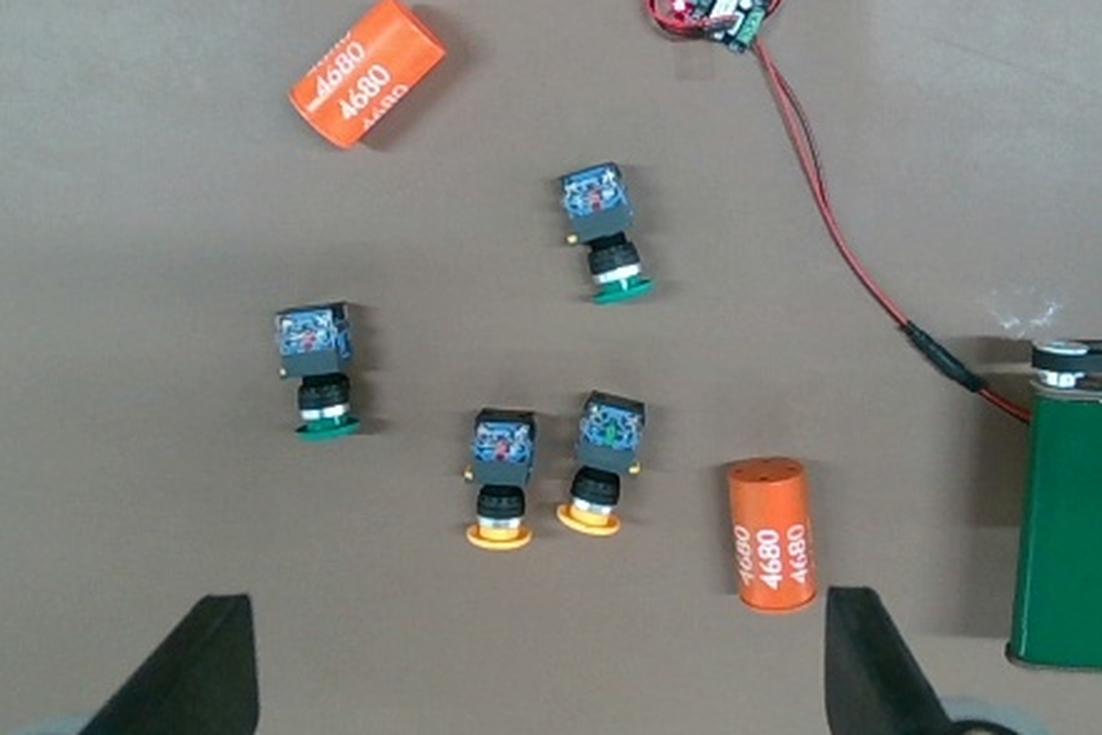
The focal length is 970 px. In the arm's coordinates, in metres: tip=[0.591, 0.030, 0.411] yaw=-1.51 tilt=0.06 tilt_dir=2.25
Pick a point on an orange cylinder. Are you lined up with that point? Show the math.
Orange cylinder: at (768, 503)
Where the gripper would land: (626, 268)
Offset right in the picture: about 0.079 m
Offset up in the picture: about -0.134 m
Picture right, in the arm's axes = (cos(yaw), sin(yaw)) = (cos(-1.51), sin(-1.51)) = (0.061, -0.998)
Picture up, in the arm's axes = (-sin(yaw), cos(yaw)) = (0.998, 0.061)
Move = offset right * picture right + offset up * picture up = 0.079 * (0.061, -0.998) + (-0.134) * (0.998, 0.061) = (-0.129, -0.087) m
New position = tip + move = (0.591, 0.030) + (-0.129, -0.087) = (0.462, -0.057) m
Length of the move = sqrt((-0.129)^2 + (-0.087)^2) = 0.156 m
Lined up (within 0.02 m)? 0.156 >= 0.02, so no
